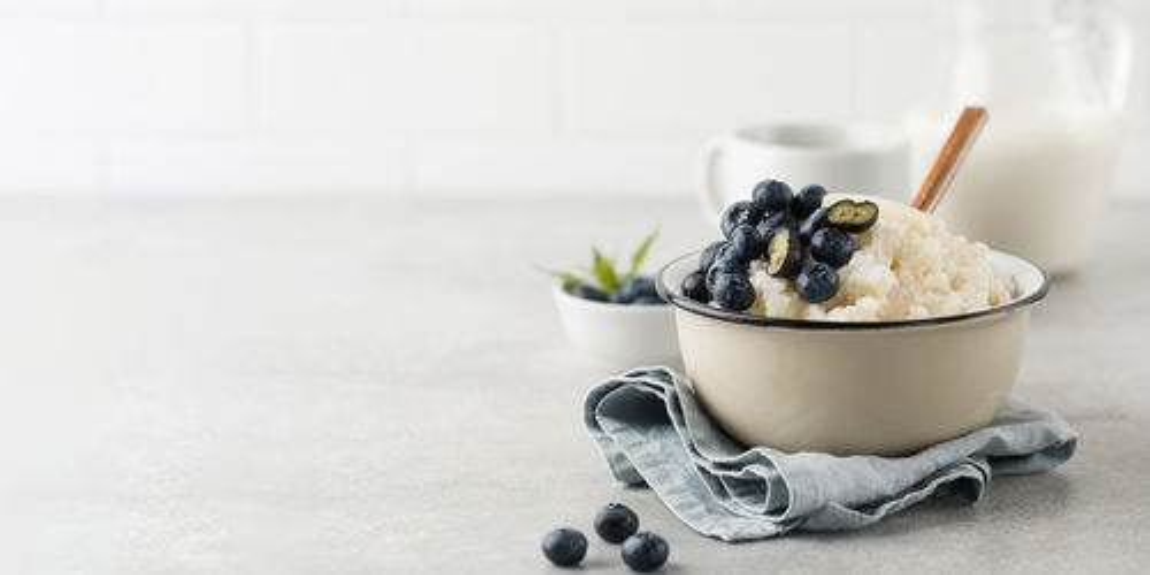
The white beverage in glass located at (x=1026, y=180) from the black rim of bowl located at (x=836, y=325), distance?
=> about 345 millimeters
Find the bigger object: the pile of blueberries located at (x=780, y=244) or the black rim of bowl located at (x=836, y=325).
=> the black rim of bowl
how big is the folded cloth napkin located at (x=796, y=484) lengthwise
=> about 163 millimeters
What's the grasp width for the white beverage in glass located at (x=1026, y=180)?
=> about 95 millimeters
Measure the straight-line distance from the folded cloth napkin located at (x=796, y=484) to the pile of blueberries located at (x=780, y=244).
=> about 86 millimeters
Which one is farther, camera-wise: the white beverage in glass located at (x=1026, y=180) or the folded cloth napkin located at (x=796, y=484)?
=> the white beverage in glass
